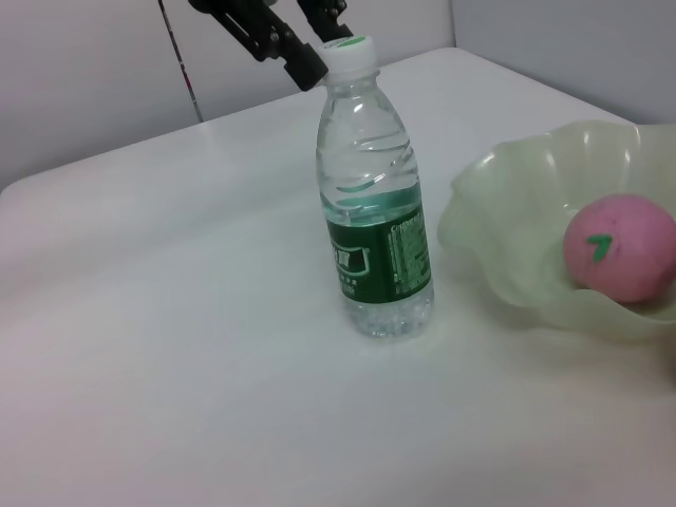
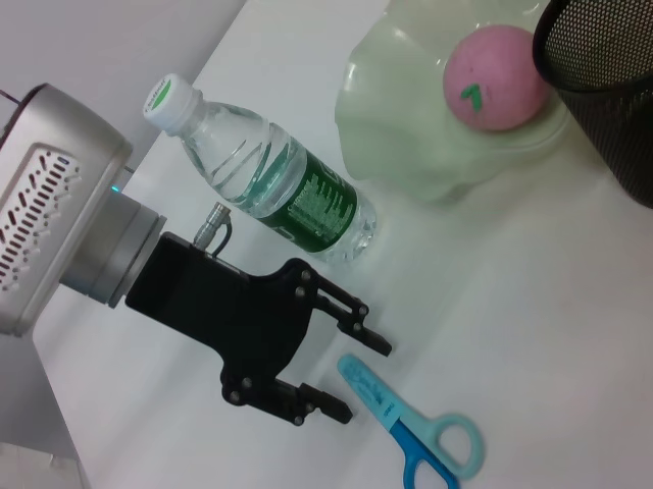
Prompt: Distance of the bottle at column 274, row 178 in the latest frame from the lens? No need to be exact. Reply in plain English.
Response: Roughly 39 centimetres from the viewpoint.

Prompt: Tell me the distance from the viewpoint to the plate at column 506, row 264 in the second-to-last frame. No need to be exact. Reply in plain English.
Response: Depth: 43 centimetres.

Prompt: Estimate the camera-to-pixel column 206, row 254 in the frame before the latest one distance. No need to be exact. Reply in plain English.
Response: 54 centimetres, roughly.

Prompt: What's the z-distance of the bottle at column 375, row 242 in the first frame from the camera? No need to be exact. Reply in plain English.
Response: The camera is 39 centimetres from the bottle at column 375, row 242 in the first frame.

